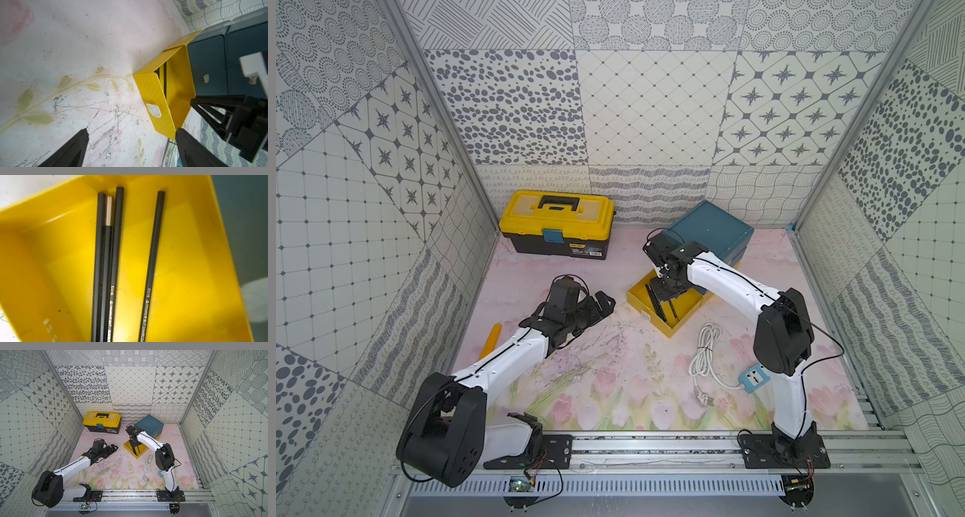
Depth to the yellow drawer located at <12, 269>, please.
approx. 13.3 cm
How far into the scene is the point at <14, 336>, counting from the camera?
approx. 17.9 cm
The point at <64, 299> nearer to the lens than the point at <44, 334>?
no
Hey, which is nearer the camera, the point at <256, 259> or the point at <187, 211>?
the point at <256, 259>
